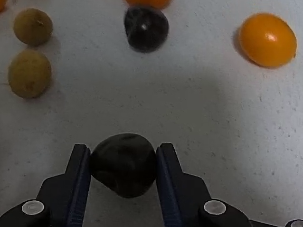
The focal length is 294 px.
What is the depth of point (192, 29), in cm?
19.8
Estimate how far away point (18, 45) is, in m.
0.207
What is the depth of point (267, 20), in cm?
15.7
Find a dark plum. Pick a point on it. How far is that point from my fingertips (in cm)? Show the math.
Where the fingertips would meet: pixel (125, 154), depth ≈ 12.9 cm
Dark plum: pixel (123, 165), depth ≈ 10.9 cm
Ahead = object depth - fingertip depth = 10.9 - 12.9 = -2.0 cm
Right of the fingertips ≈ -0.1 cm
Down from the fingertips ≈ -0.1 cm
Straight-line distance = √(ahead² + right² + down²) = √((-2.0)² + (-0.1)² + (-0.1)²) = 2.0 cm
